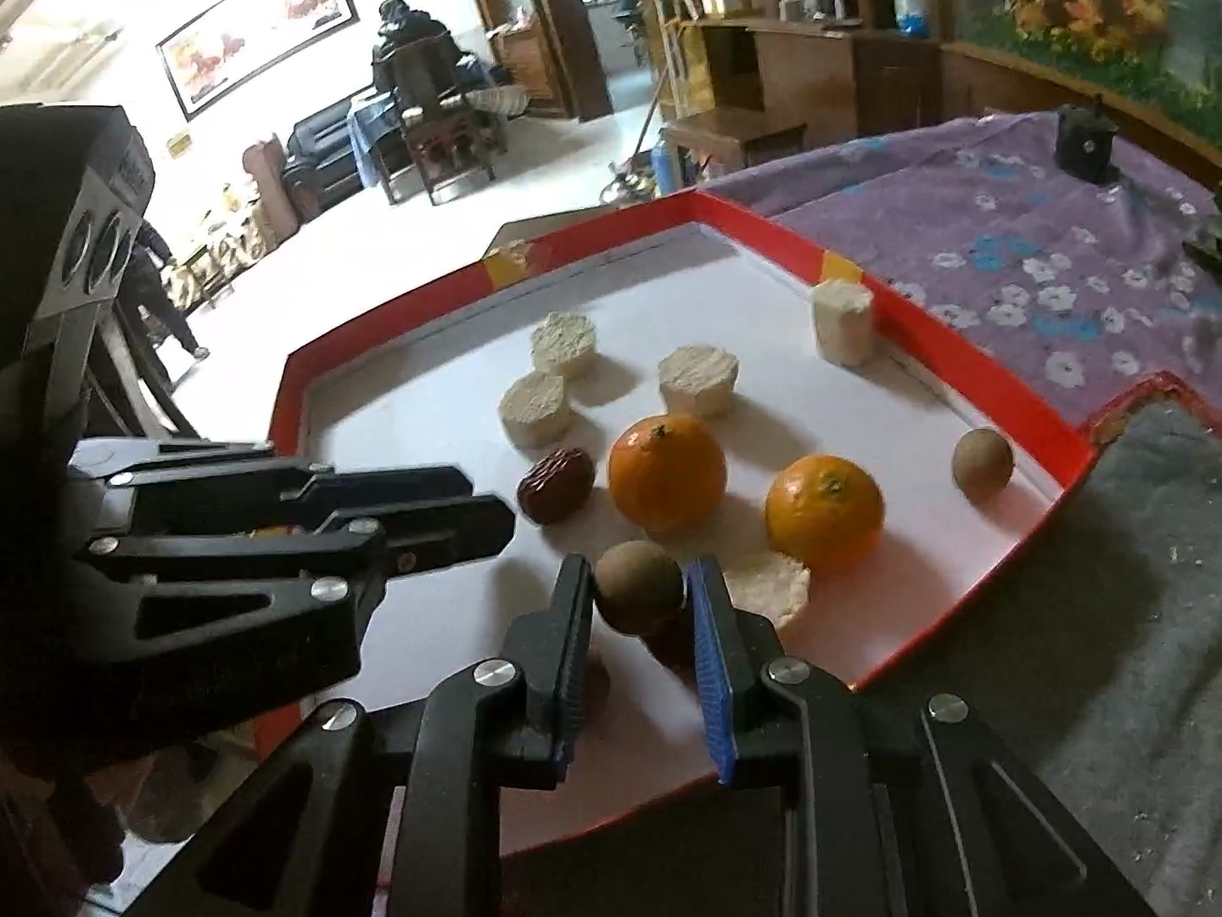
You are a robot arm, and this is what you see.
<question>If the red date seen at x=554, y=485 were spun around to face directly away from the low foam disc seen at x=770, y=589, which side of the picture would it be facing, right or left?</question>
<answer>left</answer>
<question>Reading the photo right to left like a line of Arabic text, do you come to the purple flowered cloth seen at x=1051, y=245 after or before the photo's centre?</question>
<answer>before</answer>
